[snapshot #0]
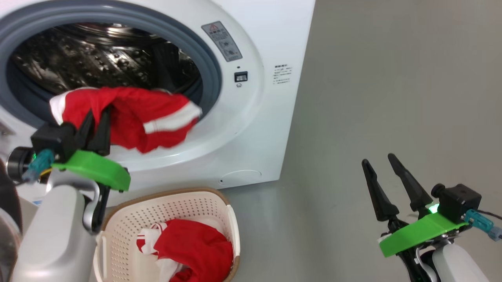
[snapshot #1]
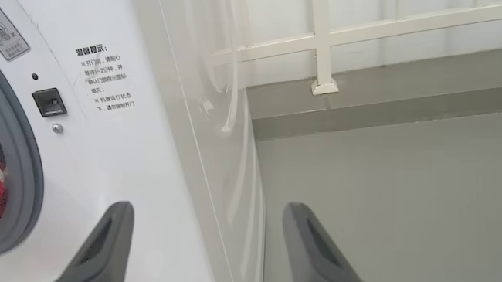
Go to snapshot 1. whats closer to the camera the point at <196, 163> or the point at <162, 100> the point at <162, 100>
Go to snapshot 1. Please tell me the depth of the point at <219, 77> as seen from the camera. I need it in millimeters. 442 mm
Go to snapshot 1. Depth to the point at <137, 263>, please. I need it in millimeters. 327 mm
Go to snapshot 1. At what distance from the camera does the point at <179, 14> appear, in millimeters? 302 mm
